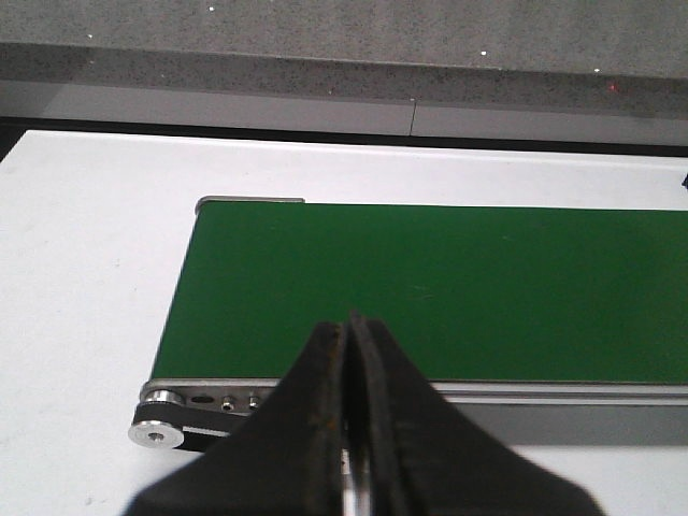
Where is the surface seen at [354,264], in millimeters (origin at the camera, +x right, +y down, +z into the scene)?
(6, 21, 354)

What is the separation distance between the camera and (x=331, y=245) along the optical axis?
366 millimetres

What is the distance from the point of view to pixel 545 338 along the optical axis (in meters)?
0.315

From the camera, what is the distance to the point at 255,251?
36.0cm

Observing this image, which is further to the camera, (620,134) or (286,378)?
(620,134)

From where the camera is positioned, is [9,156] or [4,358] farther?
[9,156]

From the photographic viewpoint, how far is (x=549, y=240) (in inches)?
14.92

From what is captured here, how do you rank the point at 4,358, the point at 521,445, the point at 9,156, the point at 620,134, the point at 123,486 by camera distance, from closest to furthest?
the point at 123,486 → the point at 521,445 → the point at 4,358 → the point at 9,156 → the point at 620,134

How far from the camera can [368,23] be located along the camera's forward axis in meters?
0.580

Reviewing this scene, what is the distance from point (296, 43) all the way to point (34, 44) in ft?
0.817

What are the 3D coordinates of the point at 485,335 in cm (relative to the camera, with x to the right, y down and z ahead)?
(8.4, 6.1, 31.4)

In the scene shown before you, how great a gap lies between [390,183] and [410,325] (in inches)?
9.38

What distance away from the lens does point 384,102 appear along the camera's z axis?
1.794 feet

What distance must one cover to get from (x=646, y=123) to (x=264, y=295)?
1.535ft

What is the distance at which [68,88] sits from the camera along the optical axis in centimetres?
54.4

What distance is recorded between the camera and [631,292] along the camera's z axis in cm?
34.5

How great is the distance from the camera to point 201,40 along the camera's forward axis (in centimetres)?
52.7

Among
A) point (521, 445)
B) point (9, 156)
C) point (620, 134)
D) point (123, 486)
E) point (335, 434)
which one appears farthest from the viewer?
point (620, 134)

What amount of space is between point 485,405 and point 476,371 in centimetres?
2.4

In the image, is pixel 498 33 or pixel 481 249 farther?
pixel 498 33

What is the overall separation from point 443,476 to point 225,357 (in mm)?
253

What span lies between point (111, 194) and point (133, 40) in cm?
15.4

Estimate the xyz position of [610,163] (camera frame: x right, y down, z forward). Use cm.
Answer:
(28.6, -7.6, 57.3)
